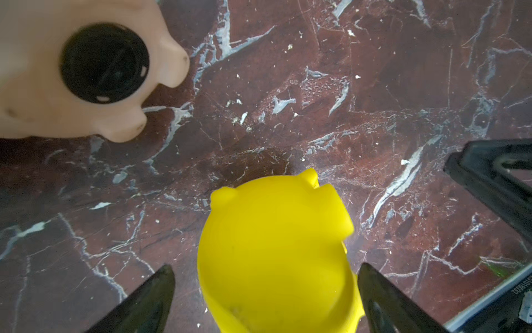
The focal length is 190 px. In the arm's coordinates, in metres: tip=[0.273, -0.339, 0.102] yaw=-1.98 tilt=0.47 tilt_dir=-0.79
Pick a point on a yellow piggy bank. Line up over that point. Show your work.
Yellow piggy bank: pixel (273, 239)
Spot straight below the gripper: (265, 271)
Error right in the image: about 0.004 m
Error up in the image: about 0.015 m
Image right, in the arm's axes = (cos(yaw), sin(yaw)) = (cos(-1.98), sin(-1.98)) = (-0.398, -0.917)
Image up, in the arm's axes = (-sin(yaw), cos(yaw)) = (0.917, -0.398)
Move = error right * image right + error up * image up = 0.004 * (-0.398, -0.917) + 0.015 * (0.917, -0.398) = (0.012, -0.010) m
New position = tip + move = (0.273, -0.339) + (0.012, -0.010) = (0.285, -0.349) m
Distance to move = sqrt(0.012^2 + (-0.010)^2) = 0.016 m
Lined up before moving (within 0.02 m)? 0.016 < 0.02, so yes
